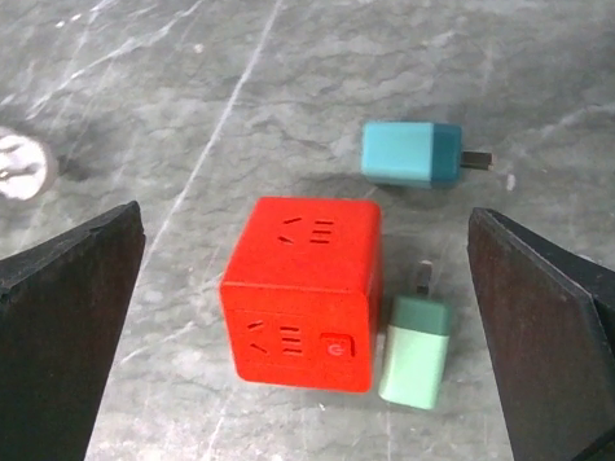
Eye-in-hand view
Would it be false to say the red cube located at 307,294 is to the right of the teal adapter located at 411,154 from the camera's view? yes
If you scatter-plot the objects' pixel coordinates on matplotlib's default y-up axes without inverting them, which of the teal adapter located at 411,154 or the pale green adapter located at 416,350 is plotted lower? the teal adapter
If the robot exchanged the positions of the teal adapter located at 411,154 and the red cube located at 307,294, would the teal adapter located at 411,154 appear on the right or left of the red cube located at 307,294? left
